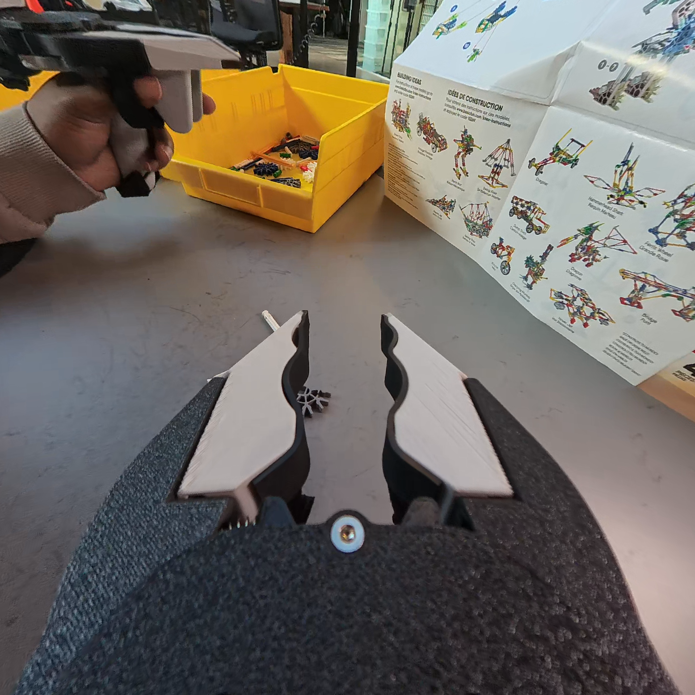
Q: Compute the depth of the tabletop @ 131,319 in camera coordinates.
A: About 243 millimetres.
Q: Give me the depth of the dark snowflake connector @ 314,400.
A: About 206 millimetres.
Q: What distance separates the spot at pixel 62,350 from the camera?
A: About 218 millimetres.
